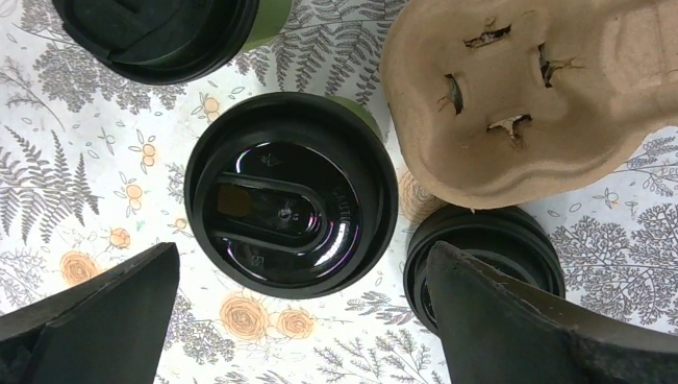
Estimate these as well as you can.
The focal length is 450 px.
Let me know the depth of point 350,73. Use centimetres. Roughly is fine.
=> 27 cm
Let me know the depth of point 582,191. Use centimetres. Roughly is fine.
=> 27 cm
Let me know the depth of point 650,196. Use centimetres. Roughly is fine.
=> 27 cm
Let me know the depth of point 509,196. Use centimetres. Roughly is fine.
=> 21 cm
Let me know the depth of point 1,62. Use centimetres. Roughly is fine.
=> 31 cm
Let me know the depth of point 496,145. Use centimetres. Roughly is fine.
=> 23 cm
